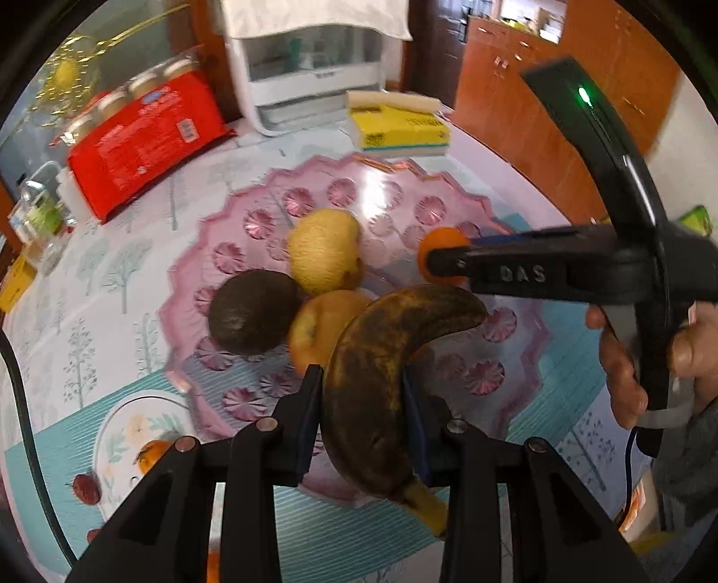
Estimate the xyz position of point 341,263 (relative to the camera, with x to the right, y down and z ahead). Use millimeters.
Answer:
(-11, -28, 189)

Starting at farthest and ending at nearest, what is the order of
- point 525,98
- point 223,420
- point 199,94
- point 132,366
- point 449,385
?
point 525,98, point 199,94, point 132,366, point 449,385, point 223,420

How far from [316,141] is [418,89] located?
302.0 cm

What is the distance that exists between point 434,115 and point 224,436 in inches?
17.99

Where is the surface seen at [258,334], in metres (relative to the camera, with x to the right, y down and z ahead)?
(-0.061, 0.019, 0.162)

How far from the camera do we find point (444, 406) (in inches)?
3.53

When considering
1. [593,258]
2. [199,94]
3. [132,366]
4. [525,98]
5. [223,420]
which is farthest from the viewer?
[525,98]

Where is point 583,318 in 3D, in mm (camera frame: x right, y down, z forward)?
(253, 16, 232)

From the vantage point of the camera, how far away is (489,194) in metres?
0.323

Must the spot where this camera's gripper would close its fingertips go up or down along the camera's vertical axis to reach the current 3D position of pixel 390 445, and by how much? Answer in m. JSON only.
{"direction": "down", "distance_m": 0.017}

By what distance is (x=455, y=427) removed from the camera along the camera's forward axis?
0.076 m

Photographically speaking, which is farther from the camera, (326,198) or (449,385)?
(326,198)

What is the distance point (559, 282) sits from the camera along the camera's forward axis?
0.264 feet

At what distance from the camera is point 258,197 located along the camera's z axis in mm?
227

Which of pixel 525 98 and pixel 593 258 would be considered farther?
pixel 525 98

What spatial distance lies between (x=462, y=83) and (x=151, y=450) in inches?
92.73

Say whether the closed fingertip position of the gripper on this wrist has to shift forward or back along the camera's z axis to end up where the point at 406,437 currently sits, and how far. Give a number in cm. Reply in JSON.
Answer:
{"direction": "back", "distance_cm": 3.6}

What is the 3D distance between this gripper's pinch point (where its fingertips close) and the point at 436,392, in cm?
7.3

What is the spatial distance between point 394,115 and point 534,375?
36.0 cm

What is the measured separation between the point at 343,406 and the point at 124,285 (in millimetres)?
330

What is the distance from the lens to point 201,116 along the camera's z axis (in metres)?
0.335

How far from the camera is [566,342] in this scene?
8.63 inches

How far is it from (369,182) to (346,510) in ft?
0.925

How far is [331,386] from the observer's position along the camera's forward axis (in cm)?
10.2

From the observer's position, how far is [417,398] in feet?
0.306

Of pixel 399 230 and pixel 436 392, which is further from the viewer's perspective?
pixel 399 230

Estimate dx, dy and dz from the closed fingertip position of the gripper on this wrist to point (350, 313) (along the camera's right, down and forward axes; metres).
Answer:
(-0.004, -0.030, 0.026)
